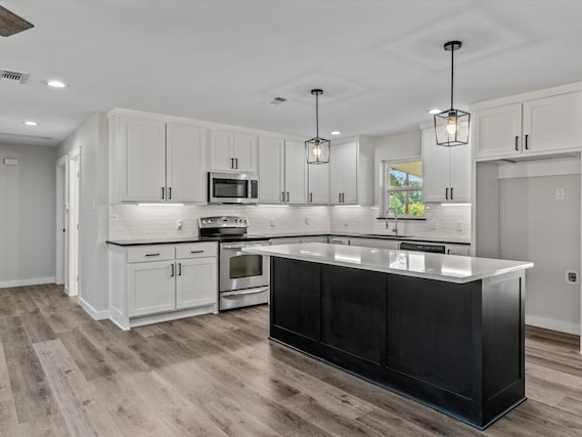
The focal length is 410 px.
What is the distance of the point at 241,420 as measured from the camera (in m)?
2.53

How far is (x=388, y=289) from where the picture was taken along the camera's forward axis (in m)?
2.91

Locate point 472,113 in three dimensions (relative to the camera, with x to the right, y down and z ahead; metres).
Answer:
(1.98, -1.15, 4.45)

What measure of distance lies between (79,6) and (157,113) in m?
2.54

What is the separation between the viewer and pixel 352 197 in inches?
251

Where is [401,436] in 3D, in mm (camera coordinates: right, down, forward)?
(626, 1232, 2309)

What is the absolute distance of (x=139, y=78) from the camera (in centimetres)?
368

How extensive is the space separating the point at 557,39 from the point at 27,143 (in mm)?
7655

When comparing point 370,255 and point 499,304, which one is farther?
point 370,255

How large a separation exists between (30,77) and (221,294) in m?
3.05

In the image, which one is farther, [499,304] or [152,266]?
[152,266]

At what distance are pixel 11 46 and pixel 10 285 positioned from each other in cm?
543

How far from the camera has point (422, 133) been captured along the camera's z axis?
5.43 metres

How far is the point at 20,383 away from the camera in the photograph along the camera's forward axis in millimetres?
3116

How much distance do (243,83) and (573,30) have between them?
2.57m

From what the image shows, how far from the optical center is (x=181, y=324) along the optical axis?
15.4 ft

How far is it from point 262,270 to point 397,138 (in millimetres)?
2798

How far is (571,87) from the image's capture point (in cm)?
370

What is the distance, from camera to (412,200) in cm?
604

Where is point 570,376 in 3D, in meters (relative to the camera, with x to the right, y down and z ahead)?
(2.17, 1.22, 3.15)

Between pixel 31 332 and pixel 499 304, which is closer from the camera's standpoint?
pixel 499 304

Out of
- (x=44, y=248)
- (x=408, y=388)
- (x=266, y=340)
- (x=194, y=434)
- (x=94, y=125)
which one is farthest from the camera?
(x=44, y=248)

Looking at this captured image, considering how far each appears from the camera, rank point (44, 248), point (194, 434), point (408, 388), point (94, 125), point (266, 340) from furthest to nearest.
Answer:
point (44, 248) → point (94, 125) → point (266, 340) → point (408, 388) → point (194, 434)
